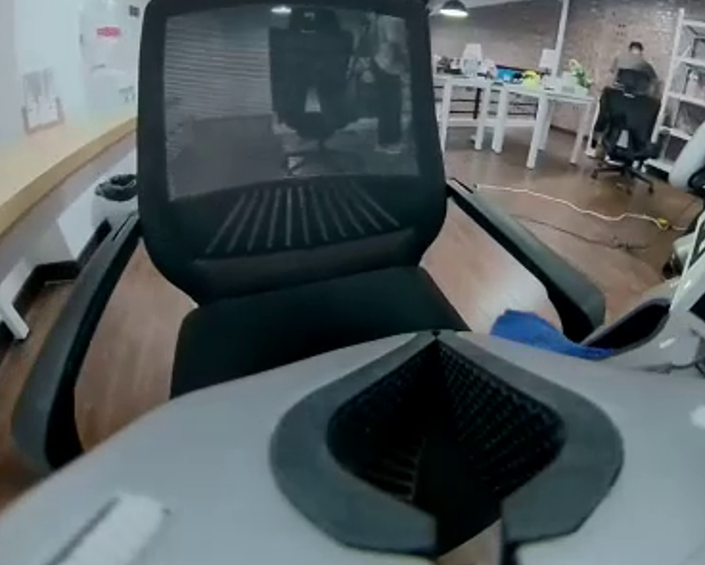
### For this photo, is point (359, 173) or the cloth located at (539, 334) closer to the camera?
the cloth located at (539, 334)

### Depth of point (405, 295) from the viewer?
around 0.567 m

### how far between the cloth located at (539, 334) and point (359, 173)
around 0.358 m

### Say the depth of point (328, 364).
around 0.099 m

